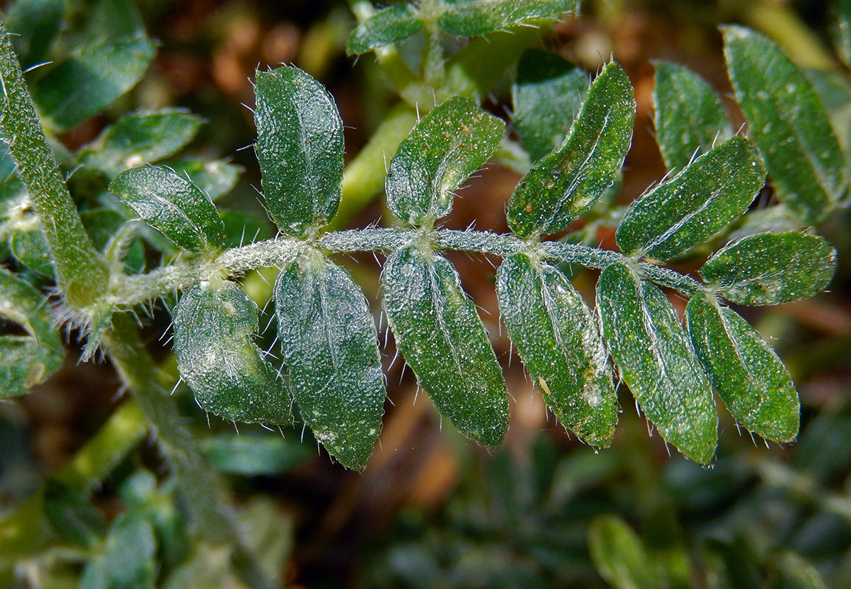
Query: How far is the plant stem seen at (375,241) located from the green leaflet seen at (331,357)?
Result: about 5 mm
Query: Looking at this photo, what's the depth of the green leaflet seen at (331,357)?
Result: about 46 mm
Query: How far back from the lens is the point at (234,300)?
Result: about 47 mm
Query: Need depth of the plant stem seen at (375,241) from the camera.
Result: about 47 mm
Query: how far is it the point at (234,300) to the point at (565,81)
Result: about 20 mm
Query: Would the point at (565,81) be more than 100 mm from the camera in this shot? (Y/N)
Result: N
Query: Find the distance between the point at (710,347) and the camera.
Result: about 48 mm
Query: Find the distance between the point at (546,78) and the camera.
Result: about 56 mm
